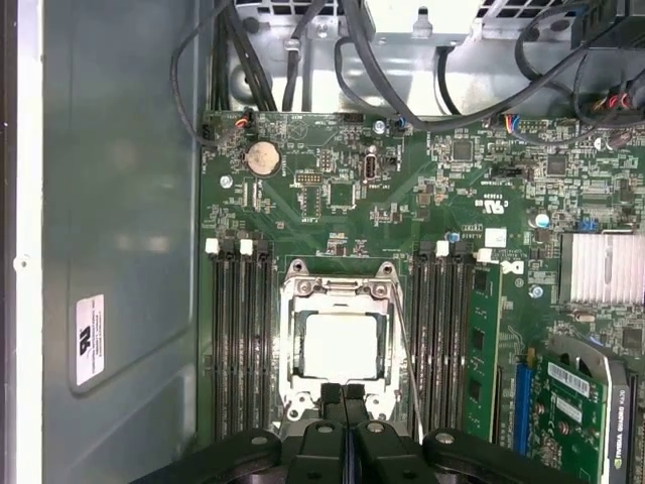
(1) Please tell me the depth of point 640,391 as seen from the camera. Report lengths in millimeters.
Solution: 248 mm
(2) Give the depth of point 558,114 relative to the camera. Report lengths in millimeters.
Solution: 255 mm
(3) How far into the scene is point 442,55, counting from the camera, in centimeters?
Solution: 24.7 cm
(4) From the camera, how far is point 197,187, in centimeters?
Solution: 24.8 cm
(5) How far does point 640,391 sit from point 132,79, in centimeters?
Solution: 33.3 cm
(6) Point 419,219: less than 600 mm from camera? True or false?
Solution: true
